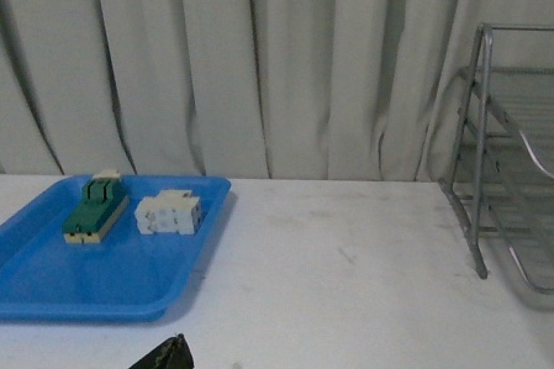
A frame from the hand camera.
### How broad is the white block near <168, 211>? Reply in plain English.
Just about 8.4 cm.

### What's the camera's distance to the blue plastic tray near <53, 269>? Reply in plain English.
Estimated at 58.8 cm.

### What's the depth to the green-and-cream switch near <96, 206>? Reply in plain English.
Roughly 66.2 cm.

